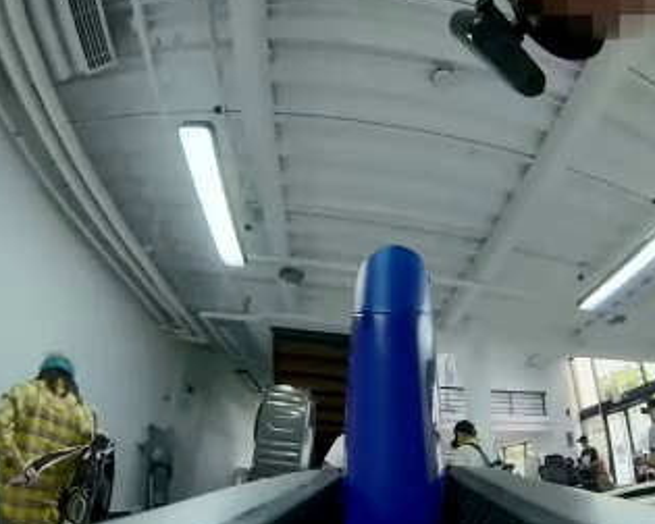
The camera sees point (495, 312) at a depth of 10 feet.
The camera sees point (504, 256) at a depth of 7 feet.
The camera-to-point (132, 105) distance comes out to 6 feet.
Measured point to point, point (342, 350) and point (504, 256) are 8 feet apart.
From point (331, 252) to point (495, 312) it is 6 feet.
